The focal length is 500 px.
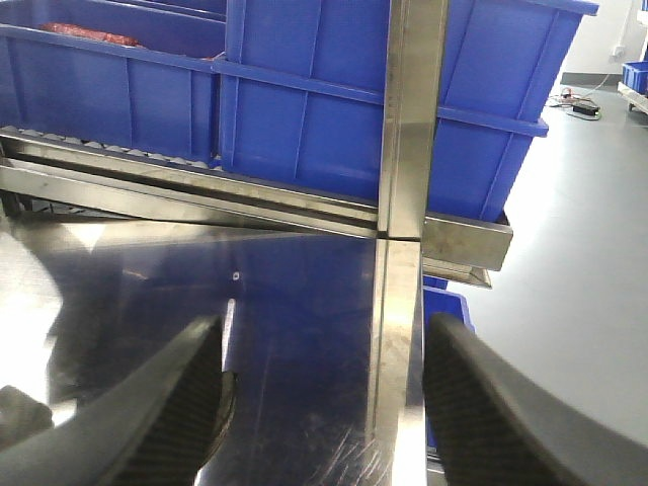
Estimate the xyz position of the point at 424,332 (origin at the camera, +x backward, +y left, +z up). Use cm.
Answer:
(-52.2, -10.6, -10.9)

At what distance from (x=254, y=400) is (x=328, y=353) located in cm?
8.7

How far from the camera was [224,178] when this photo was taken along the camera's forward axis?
74.5cm

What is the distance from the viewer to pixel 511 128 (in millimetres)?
687

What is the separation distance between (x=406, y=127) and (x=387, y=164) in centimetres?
5.6

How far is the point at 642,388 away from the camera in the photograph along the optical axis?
60.17 inches

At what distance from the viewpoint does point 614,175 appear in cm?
299.3

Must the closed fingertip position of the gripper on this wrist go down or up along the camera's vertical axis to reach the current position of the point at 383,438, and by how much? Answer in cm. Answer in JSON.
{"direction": "down", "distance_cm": 13.8}

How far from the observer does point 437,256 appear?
75.5 centimetres

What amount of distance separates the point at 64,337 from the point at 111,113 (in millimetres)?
444

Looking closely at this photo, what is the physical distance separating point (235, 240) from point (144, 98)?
301mm

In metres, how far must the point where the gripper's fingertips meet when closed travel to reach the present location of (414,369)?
0.371

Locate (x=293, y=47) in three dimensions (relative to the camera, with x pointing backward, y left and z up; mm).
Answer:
(-691, 41, 248)

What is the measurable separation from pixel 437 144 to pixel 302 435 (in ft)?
1.528

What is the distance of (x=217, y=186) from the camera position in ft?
2.467

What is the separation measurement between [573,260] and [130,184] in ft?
6.492

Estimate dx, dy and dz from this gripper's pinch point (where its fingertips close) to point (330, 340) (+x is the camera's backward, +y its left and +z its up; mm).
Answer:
(-383, -8, -84)

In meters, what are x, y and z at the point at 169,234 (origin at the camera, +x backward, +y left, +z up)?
(-0.695, 0.212, -0.010)

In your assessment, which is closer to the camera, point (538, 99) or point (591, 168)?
point (538, 99)

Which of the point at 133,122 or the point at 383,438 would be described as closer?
the point at 383,438

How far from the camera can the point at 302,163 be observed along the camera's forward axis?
2.531 feet

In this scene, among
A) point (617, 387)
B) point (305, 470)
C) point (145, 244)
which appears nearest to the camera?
point (305, 470)

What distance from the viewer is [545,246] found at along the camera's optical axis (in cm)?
226.7

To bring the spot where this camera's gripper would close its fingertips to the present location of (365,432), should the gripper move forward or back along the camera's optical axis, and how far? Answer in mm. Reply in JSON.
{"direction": "forward", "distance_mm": 285}

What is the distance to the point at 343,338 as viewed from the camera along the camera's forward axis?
0.505 metres

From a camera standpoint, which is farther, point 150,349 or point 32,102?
point 32,102

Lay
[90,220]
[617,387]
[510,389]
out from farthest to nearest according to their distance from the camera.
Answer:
[617,387] → [90,220] → [510,389]
